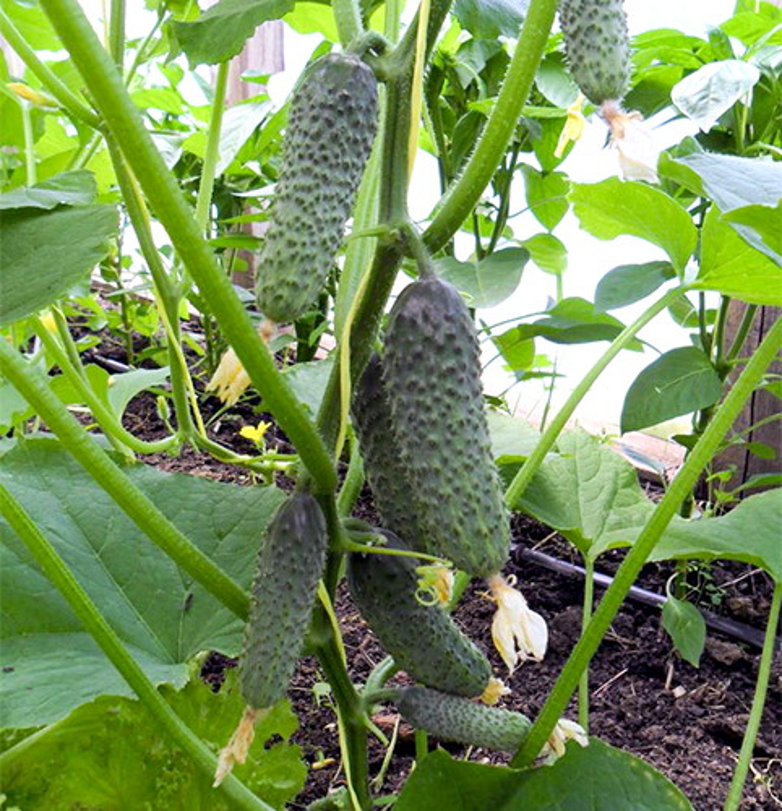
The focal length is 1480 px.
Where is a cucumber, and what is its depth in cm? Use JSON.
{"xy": [446, 425], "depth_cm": 49.6}
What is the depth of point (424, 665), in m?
0.574
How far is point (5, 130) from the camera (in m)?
0.973
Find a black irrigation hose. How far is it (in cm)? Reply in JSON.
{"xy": [643, 596], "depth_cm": 98.2}
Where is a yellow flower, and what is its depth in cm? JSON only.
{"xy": [516, 626], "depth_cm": 51.1}
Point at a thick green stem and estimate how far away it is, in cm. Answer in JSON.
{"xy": [580, 396], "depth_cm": 65.7}
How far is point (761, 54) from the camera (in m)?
0.917
